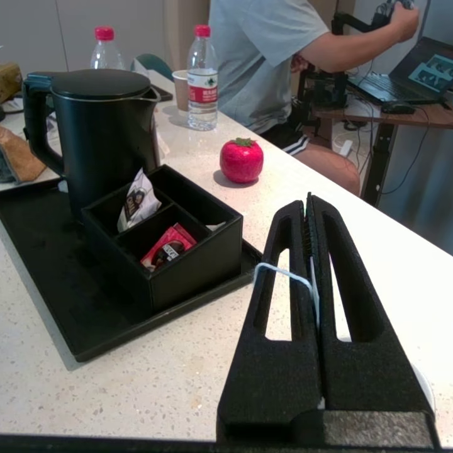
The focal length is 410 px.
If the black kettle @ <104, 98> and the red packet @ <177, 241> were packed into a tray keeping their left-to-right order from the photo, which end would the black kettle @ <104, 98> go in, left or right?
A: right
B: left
B
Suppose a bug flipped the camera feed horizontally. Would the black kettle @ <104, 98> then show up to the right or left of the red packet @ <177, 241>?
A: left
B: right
B
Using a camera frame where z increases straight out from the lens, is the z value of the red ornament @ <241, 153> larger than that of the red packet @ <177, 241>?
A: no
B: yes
B
